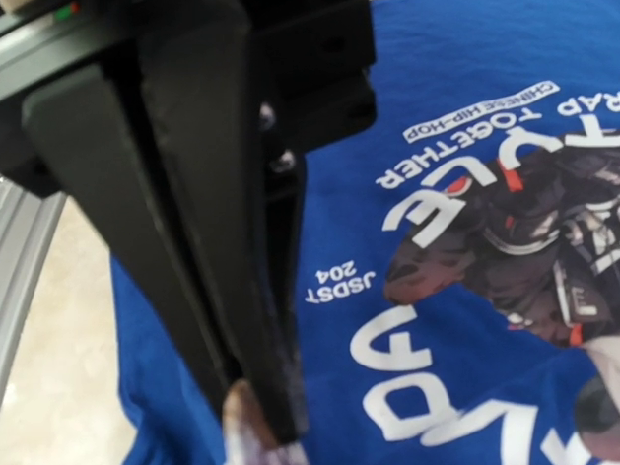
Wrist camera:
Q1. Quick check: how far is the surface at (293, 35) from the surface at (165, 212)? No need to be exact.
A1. Approx. 53 mm

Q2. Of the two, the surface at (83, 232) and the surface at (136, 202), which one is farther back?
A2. The surface at (83, 232)

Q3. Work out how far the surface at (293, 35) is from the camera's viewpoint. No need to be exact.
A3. Approx. 111 mm

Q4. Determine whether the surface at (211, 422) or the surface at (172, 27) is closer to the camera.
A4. The surface at (172, 27)

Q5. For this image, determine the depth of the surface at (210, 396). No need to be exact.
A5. Approx. 86 mm

